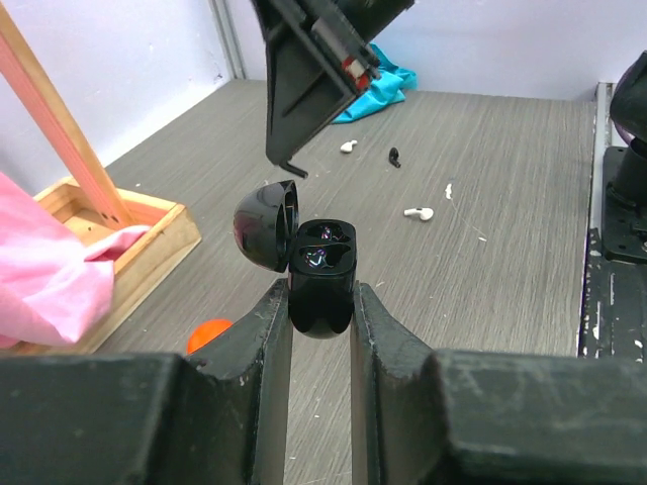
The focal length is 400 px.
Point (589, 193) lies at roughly 45.4 centimeters from the camera.
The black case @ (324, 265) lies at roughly 11.8 centimeters from the camera.
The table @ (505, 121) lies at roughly 59.4 centimeters from the camera.
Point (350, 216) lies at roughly 48.0 centimeters from the camera.
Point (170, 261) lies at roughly 44.6 centimeters from the camera.
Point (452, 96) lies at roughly 67.7 centimeters from the camera.
